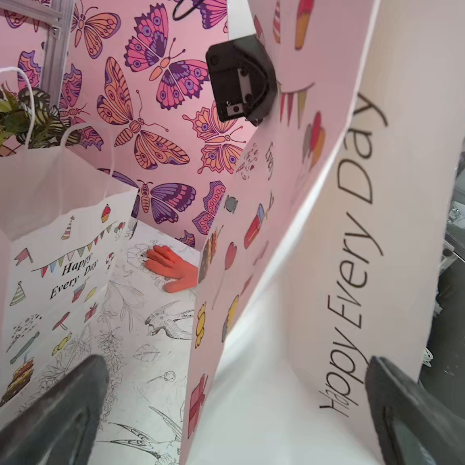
Query: I want to know the distance between the gripper fingertips and the bag @ (x=6, y=234). Roughly is fine.
Result: about 27 centimeters
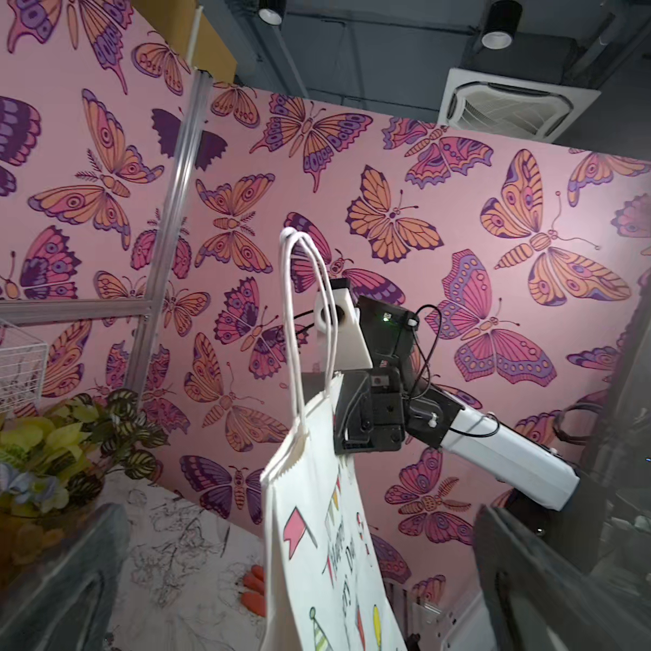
Query: I want to know the distance between the gripper fingertips and the white bag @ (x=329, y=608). Roughly is fine.
Result: about 11 centimeters
